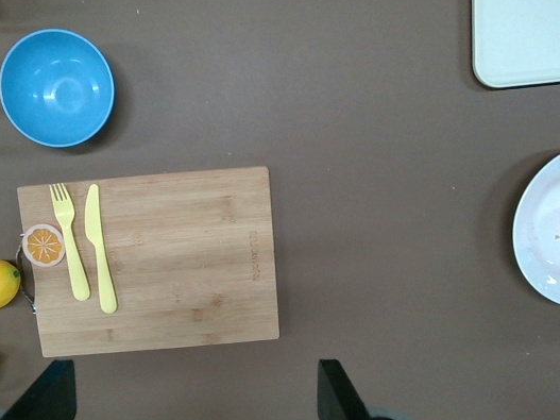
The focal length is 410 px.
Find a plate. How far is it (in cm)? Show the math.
Pixel: (537, 214)
Opposite edges: (536, 173), (536, 289)
Span in pixels = 289 − 173 = 116 px
Real span ≈ 15.8 cm
Depth = focal length × real span / span in pixels = 410 × 15.8 / 116 = 55.8 cm
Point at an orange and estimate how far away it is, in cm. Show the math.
Pixel: (44, 240)
Opposite edges: (43, 223), (43, 266)
Span in pixels = 266 − 223 = 43 px
Real span ≈ 5.7 cm
Depth = focal length × real span / span in pixels = 410 × 5.7 / 43 = 54.3 cm
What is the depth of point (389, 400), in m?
0.597
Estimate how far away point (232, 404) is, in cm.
59.4
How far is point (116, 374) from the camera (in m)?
0.585
